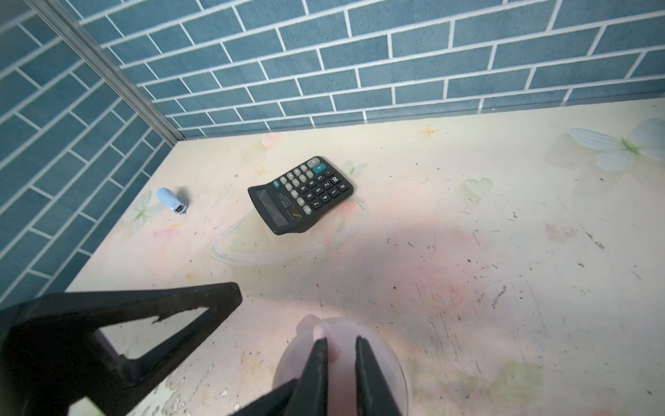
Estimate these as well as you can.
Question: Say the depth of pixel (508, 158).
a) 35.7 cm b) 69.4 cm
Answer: a)

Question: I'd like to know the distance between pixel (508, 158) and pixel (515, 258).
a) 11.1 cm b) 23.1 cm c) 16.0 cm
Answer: c)

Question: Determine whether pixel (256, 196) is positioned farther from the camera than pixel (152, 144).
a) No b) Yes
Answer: a)

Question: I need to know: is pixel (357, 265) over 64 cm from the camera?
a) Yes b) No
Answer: b)

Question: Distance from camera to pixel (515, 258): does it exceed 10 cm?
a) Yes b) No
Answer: a)

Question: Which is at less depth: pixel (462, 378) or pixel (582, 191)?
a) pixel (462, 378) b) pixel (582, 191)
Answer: a)

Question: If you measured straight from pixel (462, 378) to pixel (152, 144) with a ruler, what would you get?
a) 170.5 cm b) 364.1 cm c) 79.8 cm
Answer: c)

